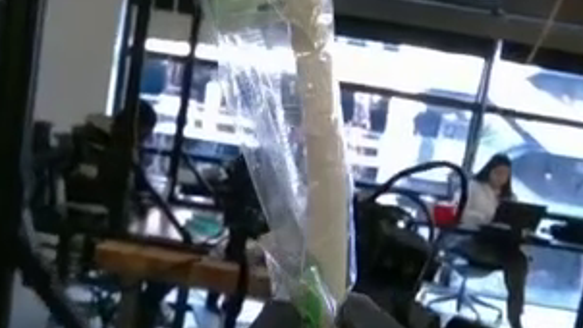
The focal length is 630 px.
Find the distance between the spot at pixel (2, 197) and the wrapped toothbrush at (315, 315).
roughly 0.58 m
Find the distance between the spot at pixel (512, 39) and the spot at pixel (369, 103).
roughly 1.02 m
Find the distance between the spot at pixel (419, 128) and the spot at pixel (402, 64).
roughly 0.46 m
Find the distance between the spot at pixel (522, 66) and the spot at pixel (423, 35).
roughly 0.69 m
